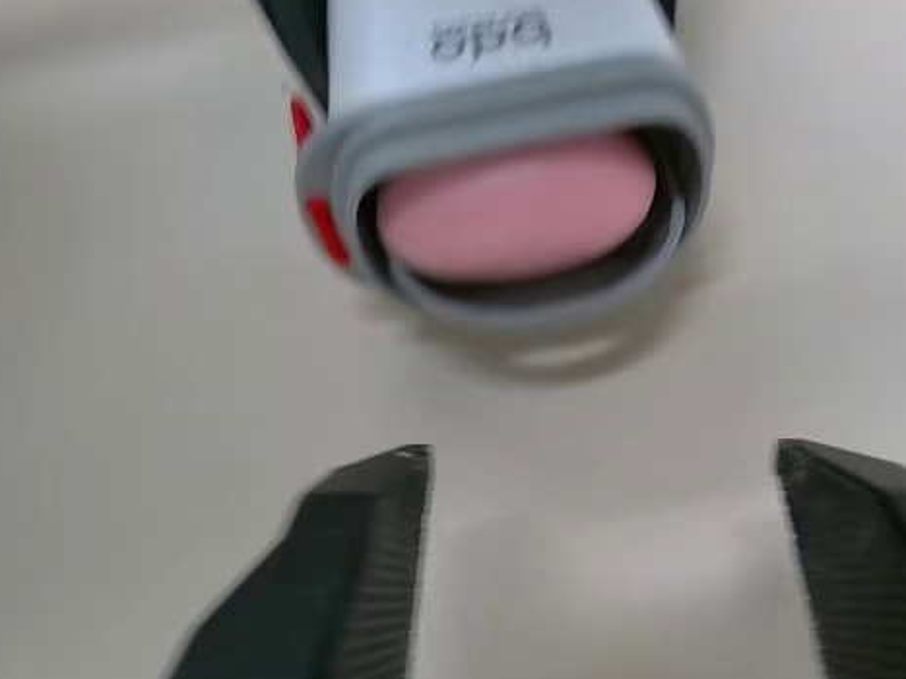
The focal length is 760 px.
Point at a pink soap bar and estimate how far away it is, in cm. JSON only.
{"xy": [540, 210], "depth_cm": 12.1}
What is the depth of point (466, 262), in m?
0.126
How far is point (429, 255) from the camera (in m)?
0.125
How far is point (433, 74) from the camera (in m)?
0.117
